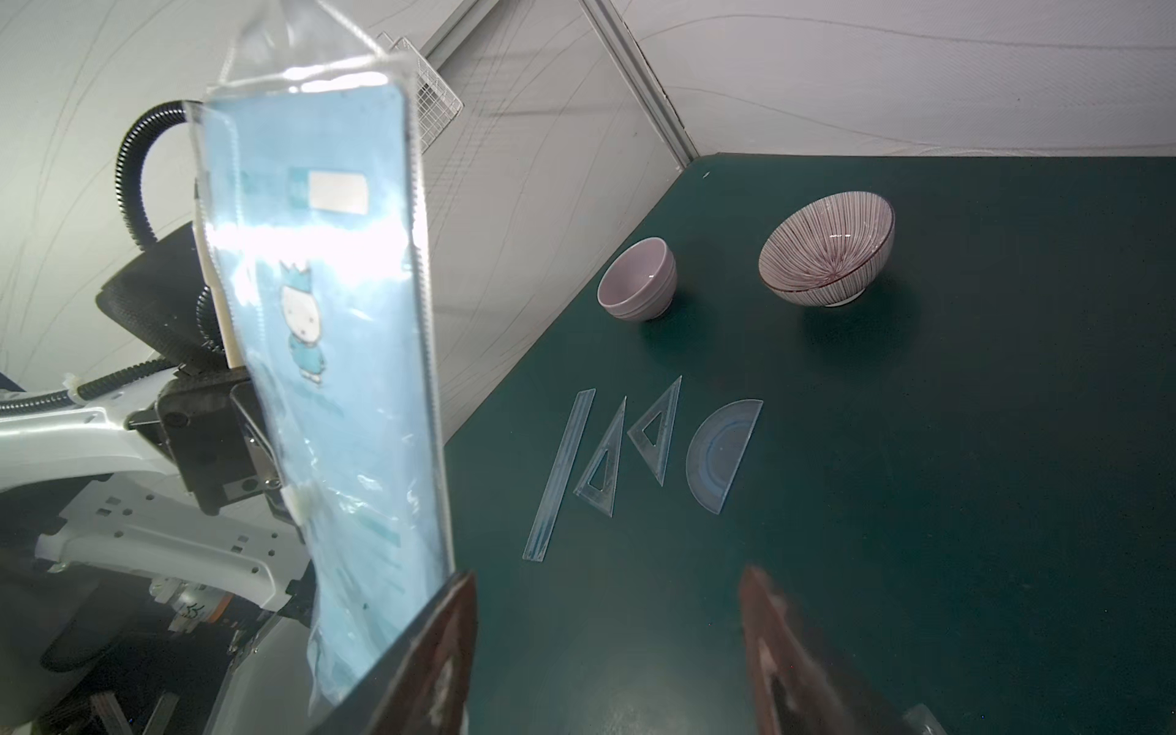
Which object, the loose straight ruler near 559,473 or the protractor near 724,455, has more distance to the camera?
The loose straight ruler
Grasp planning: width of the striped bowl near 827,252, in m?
0.13 m
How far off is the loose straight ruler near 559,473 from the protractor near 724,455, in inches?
8 in
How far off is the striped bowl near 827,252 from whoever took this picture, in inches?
16 in
